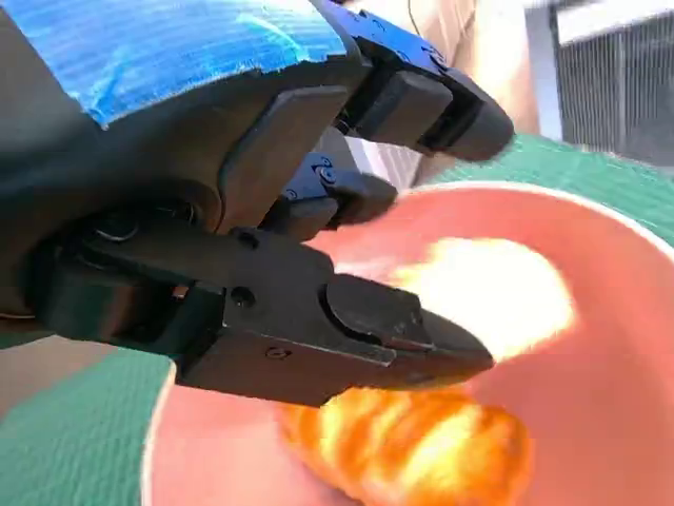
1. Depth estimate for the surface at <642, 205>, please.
About 28.0 cm
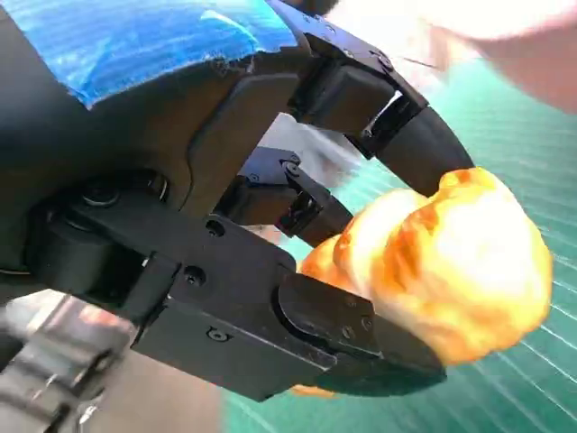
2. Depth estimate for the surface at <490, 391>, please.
About 12.8 cm
